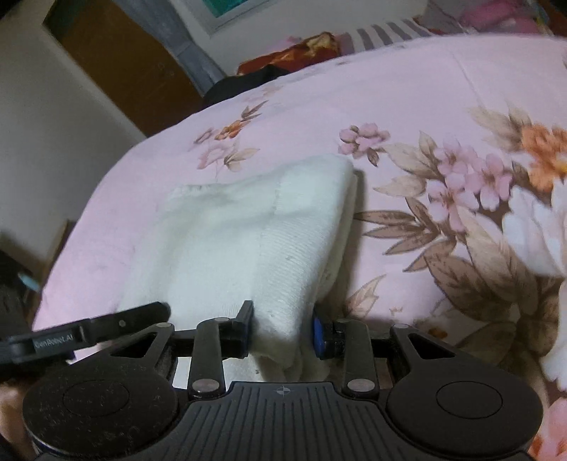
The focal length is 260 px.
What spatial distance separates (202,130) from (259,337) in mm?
402

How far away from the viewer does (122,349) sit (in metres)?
0.068

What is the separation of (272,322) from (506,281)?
13.4cm

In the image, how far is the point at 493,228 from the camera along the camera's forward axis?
0.126 m

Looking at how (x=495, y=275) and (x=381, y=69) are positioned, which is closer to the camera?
(x=495, y=275)

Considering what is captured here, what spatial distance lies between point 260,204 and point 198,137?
0.289 m

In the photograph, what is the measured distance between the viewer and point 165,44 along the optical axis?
1.293 meters

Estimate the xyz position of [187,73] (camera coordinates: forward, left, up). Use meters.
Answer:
(1.504, 0.689, 1.236)

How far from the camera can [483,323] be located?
0.107 m

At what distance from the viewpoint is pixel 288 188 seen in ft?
0.595

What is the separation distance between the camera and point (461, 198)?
0.483 feet

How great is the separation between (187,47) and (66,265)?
5.554 feet

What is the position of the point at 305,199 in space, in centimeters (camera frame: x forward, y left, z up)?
(16.3, -1.4, 2.9)

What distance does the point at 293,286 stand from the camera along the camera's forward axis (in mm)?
125

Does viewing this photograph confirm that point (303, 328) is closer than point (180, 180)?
Yes

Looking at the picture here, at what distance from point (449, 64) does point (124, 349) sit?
1.290ft

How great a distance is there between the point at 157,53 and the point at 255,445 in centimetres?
223.7

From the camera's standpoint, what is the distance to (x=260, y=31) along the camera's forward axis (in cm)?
132.8

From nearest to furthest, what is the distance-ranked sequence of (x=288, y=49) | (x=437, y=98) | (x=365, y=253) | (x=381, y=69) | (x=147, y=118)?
1. (x=365, y=253)
2. (x=437, y=98)
3. (x=381, y=69)
4. (x=288, y=49)
5. (x=147, y=118)

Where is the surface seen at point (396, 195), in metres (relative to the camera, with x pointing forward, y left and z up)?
(0.172, -0.080, 0.036)

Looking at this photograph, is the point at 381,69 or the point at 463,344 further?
the point at 381,69

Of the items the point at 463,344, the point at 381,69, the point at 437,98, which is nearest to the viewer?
the point at 463,344

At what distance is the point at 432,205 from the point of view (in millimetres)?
156
